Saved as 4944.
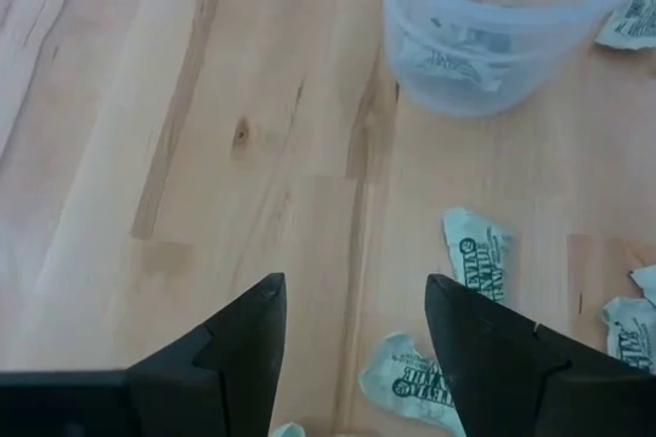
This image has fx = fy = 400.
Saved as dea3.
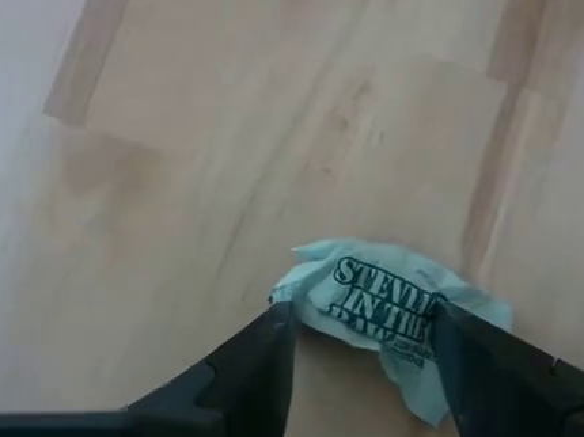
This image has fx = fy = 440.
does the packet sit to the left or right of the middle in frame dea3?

right

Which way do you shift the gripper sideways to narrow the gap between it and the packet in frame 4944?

right

